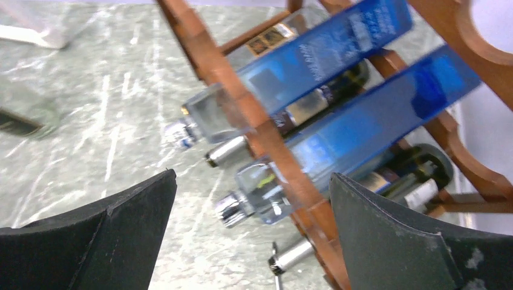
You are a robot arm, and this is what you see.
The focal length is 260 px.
After mirroring the image left-to-right, which would appear higher, the silver cap at column 230, row 214 or the blue bottle at column 285, row 74?
Answer:
the blue bottle
Were the photo printed and hung upside down on a wall, which of the silver cap at column 230, row 214 or the blue bottle at column 285, row 74 would be seen nearer the floor?
Answer:
the blue bottle
